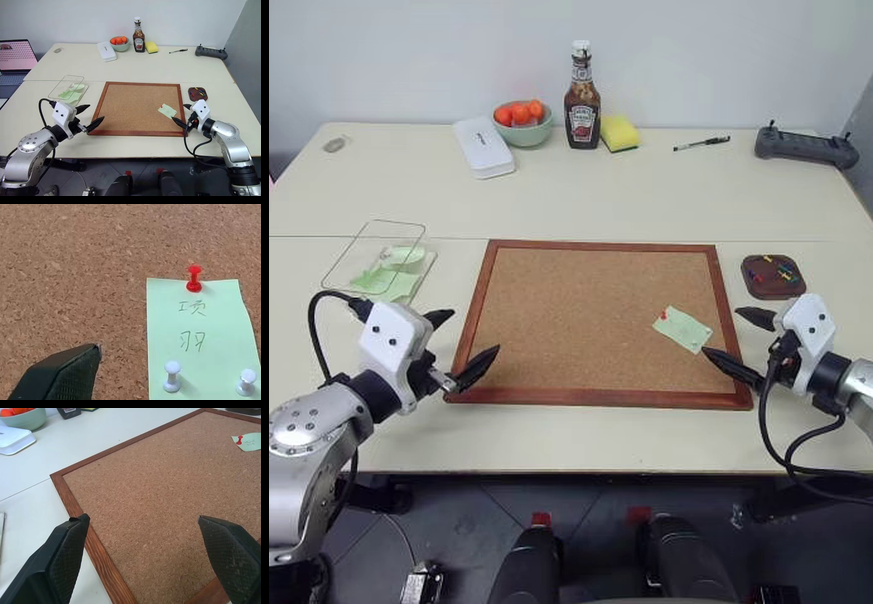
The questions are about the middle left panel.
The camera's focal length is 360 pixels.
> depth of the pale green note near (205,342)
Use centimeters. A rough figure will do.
16 cm
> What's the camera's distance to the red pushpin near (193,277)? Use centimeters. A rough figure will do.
19 cm
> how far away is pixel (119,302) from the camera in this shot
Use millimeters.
185 mm
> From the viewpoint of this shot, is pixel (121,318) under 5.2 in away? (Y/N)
N
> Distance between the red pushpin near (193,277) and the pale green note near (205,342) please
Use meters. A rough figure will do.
0.04 m
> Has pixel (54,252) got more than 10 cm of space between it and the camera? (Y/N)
Y
